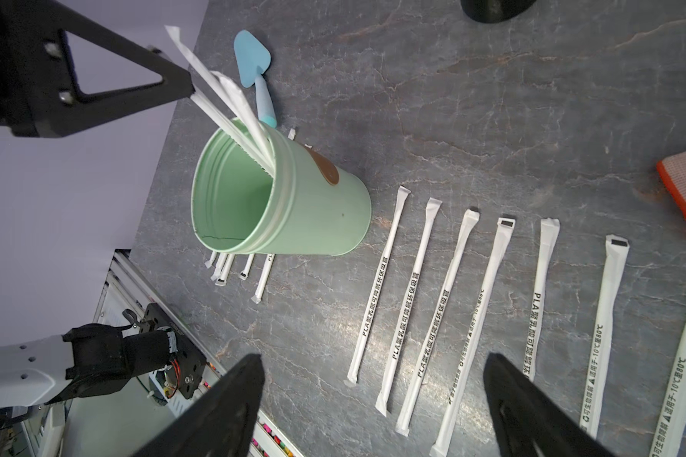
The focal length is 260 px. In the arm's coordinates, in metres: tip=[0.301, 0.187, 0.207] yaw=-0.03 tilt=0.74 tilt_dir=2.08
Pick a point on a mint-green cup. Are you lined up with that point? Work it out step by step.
Mint-green cup: at (303, 212)
Spot straight below the gripper: (452, 305)
Offset right in the image ≈ -0.100 m
Offset up in the image ≈ 0.078 m
Image right, in the arm's axes = (cos(yaw), sin(yaw)) = (cos(-0.03), sin(-0.03)) = (1.000, -0.030)
Image up, in the arm's axes = (-sin(yaw), cos(yaw)) = (0.030, 1.000)
Move = offset right × image right + offset up × image up = -0.100 × (1.000, -0.030) + 0.078 × (0.030, 1.000) = (-0.098, 0.081) m
New position = tip + move = (0.301, 0.187) + (-0.098, 0.081) = (0.203, 0.268) m
Length of the move = √((-0.098)² + 0.081²) = 0.127 m
Lined up (within 0.02 m)? 0.127 ≥ 0.02, so no
